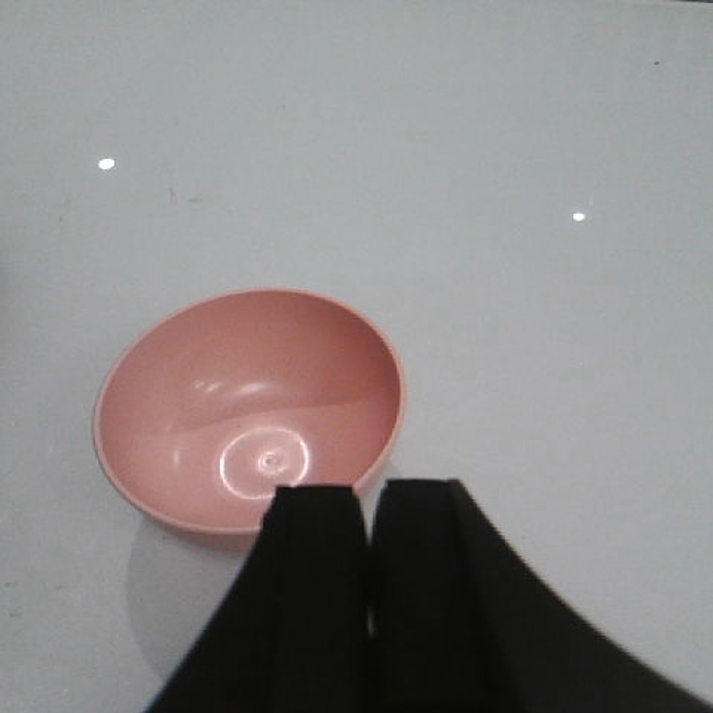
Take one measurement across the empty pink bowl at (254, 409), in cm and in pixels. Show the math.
Real span ≈ 13.0 cm
Edges: (106, 470), (389, 348)
Span in the image = sqrt((389 - 106)^2 + (470 - 348)^2) = 308 px
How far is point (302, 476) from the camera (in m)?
0.35
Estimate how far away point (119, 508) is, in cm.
35.2
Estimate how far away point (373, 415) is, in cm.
34.0
